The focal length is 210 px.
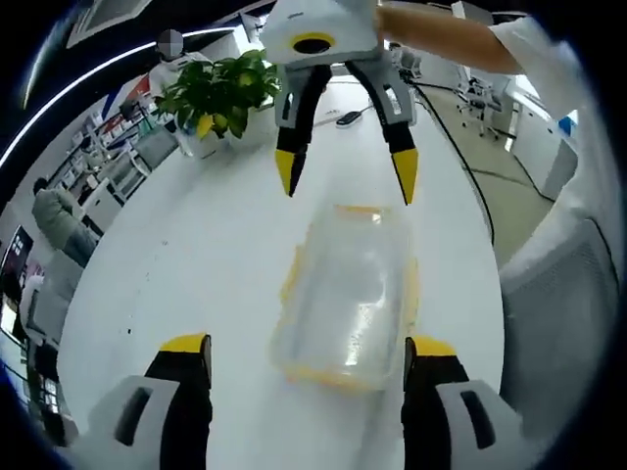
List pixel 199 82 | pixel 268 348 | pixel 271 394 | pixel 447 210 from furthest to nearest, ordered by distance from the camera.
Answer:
pixel 199 82 > pixel 447 210 > pixel 268 348 > pixel 271 394

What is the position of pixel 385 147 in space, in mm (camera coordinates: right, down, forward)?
(174, -222, 426)

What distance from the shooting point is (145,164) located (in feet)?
6.38

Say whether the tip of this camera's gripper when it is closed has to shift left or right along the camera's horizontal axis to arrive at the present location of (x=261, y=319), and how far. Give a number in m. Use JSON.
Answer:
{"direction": "left", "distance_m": 0.060}

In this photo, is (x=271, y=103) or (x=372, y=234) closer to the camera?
(x=372, y=234)

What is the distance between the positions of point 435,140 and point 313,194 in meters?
0.37

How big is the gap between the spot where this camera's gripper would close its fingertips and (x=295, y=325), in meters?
0.12

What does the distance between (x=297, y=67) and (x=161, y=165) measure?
1.02m

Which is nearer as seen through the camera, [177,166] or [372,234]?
[372,234]

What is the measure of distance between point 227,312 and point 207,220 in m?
0.22

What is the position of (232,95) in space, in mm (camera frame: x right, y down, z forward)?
(-192, -362, 390)

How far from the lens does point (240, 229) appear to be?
350 mm

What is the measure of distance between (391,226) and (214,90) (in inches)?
19.92

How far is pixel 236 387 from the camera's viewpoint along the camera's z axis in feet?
0.63

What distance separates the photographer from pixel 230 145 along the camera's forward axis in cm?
57.1

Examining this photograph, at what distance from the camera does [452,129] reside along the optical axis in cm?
185.0

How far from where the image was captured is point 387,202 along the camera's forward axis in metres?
0.32

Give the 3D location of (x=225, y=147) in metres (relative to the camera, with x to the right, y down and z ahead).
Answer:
(-0.301, -0.336, 0.635)

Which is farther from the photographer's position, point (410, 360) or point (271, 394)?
point (271, 394)

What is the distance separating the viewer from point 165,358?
6.5 centimetres

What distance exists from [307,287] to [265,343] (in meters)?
0.09

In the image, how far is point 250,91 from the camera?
40.4cm

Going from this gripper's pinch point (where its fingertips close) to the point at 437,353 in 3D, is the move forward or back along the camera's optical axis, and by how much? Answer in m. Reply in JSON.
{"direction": "back", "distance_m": 0.050}

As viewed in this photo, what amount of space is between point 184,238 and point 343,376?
0.39 metres

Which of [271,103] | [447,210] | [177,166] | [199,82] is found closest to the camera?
[447,210]

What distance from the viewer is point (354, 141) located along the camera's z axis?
465 millimetres

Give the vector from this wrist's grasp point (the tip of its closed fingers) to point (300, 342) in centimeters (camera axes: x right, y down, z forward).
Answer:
(-1.0, 6.4, 9.4)
